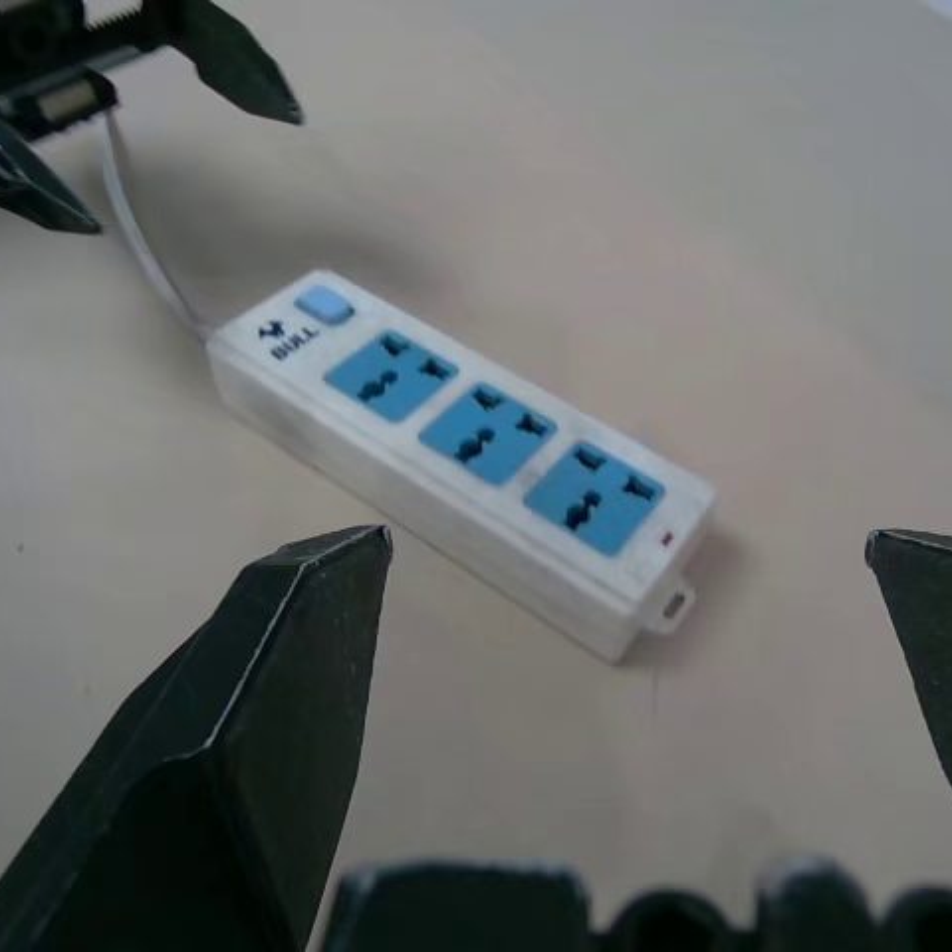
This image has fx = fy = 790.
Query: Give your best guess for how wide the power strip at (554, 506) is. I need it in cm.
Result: 6.1 centimetres
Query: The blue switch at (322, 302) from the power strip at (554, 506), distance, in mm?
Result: 115 millimetres
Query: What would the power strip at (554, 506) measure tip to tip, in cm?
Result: 17.8 centimetres
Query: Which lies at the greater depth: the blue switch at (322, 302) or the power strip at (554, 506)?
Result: the blue switch
